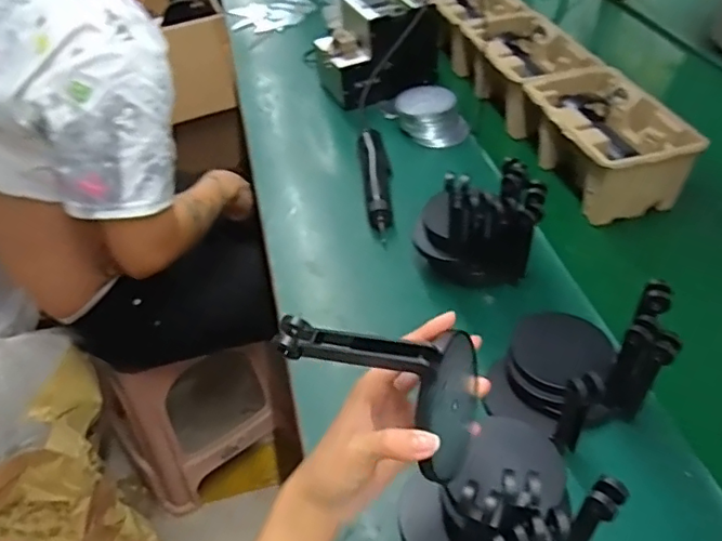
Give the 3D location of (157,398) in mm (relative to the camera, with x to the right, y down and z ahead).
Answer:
(-362, 228, 1091)

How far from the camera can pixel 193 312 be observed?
100.9 cm

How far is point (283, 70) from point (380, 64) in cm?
25.5

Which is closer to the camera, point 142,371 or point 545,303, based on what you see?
point 545,303

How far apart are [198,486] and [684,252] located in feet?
3.395

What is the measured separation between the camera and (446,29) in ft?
3.541

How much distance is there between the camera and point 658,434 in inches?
21.97

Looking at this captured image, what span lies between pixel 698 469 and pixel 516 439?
6.50 inches

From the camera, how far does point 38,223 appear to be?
2.655 feet

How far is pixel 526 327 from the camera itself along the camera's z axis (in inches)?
24.80

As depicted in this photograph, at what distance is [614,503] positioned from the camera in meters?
0.409

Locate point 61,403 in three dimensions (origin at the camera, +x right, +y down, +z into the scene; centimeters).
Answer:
(-45.9, 20.3, 94.1)

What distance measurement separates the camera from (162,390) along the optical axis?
3.570 feet

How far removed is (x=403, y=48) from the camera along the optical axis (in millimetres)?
980

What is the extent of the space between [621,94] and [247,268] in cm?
63.1

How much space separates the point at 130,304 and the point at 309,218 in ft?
1.054

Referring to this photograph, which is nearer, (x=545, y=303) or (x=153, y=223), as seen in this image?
(x=545, y=303)

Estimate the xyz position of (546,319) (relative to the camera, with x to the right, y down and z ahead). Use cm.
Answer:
(19.4, 5.1, 62.9)

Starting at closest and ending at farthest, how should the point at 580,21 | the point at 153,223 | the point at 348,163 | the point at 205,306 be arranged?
the point at 153,223
the point at 348,163
the point at 205,306
the point at 580,21

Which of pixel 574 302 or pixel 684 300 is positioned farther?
pixel 684 300

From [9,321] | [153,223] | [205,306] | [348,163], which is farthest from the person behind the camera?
[9,321]

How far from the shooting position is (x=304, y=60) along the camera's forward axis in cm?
117.8

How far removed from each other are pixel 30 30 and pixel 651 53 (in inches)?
46.49
